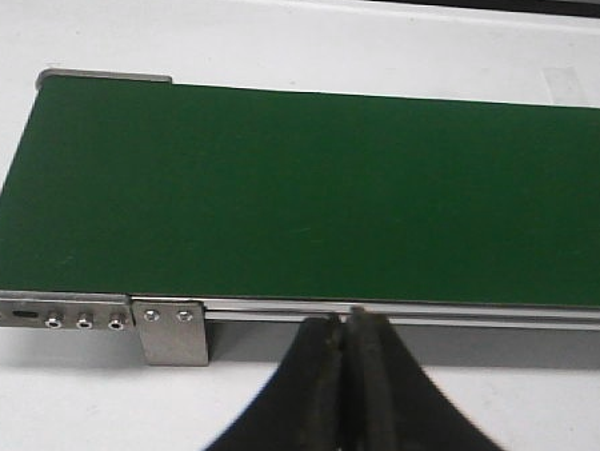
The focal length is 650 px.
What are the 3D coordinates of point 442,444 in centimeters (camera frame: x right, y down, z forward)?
(1.6, 2.5, 7.6)

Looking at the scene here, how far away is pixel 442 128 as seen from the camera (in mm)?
398

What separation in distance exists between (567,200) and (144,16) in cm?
37.0

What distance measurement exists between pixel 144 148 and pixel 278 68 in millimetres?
182

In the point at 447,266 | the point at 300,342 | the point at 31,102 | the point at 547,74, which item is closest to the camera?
the point at 300,342

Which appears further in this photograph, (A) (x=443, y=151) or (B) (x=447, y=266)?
(A) (x=443, y=151)

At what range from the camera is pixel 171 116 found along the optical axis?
391 mm

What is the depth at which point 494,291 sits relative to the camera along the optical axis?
1.083 ft

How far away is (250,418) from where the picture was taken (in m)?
0.085

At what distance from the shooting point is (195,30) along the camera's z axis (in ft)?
1.781

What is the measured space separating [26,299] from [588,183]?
1.013 feet

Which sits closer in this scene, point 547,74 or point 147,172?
point 147,172

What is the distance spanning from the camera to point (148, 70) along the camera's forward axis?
512mm

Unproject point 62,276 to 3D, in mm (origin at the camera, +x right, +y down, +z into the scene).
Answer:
(-113, 24, 323)

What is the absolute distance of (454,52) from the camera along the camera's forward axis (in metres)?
0.549

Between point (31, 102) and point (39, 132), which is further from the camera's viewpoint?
point (31, 102)

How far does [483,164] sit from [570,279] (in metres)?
0.085

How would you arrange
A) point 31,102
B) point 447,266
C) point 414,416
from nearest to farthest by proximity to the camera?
1. point 414,416
2. point 447,266
3. point 31,102

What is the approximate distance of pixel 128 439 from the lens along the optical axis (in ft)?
1.142

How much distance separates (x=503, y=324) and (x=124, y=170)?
21.9 centimetres

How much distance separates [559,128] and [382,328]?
13.33 inches

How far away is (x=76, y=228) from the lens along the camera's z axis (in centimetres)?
34.1

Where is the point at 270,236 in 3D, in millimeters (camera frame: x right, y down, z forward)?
(-16, 6, 344)
